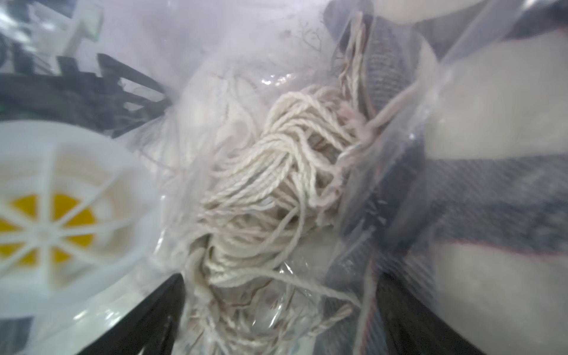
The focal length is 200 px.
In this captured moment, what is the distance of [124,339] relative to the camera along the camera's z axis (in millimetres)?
61

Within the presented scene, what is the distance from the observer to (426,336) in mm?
65

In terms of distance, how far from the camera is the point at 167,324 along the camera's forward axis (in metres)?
0.083

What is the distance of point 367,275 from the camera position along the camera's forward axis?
10.4cm

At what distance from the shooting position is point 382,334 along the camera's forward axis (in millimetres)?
91

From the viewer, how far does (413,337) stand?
0.072m

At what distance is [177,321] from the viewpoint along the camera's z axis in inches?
3.55

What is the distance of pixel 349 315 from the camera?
0.344ft
